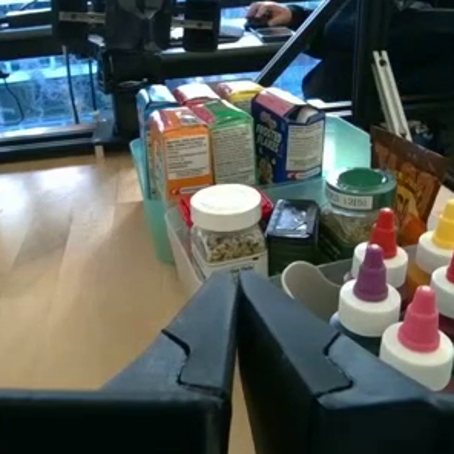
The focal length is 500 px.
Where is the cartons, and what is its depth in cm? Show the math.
Location: (220, 148)
Edge pixels: (212, 148), (253, 135)
Size in pixels = √((253 - 212)² + (148 - 135)²) = 43 px
Actual size ≈ 3.8 cm
Depth = focal length × actual size / size in pixels = 500 × 3.8 / 43 = 44.2 cm
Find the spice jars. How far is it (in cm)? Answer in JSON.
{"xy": [227, 227], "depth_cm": 31.1}
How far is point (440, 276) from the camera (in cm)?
24.1
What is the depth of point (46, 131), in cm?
84.0
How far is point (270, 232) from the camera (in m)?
0.327
